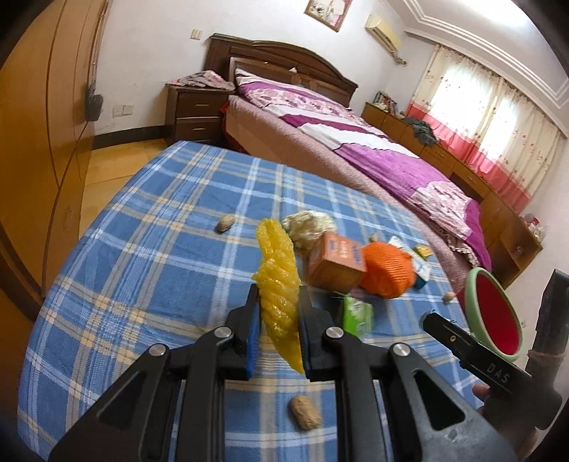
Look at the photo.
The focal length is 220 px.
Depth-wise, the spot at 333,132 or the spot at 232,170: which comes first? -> The spot at 232,170.
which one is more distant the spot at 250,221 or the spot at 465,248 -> The spot at 465,248.
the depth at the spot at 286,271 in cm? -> ~11.7 cm.
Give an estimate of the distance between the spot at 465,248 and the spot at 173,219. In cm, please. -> ~89.1 cm.
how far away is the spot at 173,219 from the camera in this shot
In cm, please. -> ~23.3 cm.
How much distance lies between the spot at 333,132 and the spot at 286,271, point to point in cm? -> ~124.6 cm.
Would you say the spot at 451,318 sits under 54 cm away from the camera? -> Yes.
